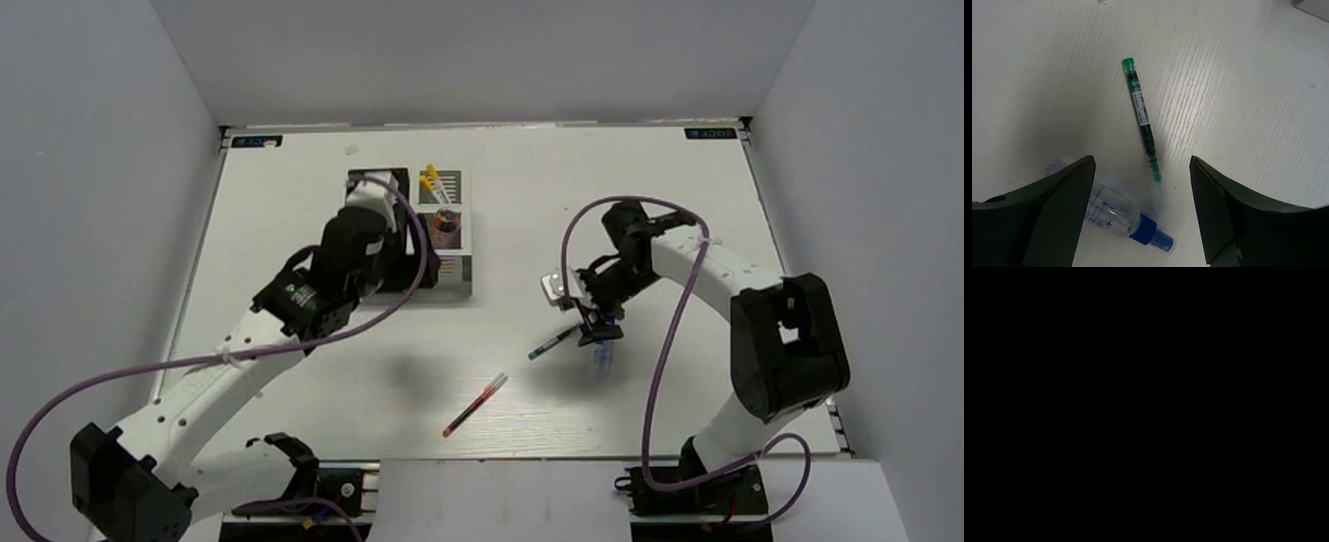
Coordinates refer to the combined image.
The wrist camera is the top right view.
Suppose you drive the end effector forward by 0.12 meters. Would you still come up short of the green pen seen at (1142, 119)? nope
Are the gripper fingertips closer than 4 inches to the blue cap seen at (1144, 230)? yep
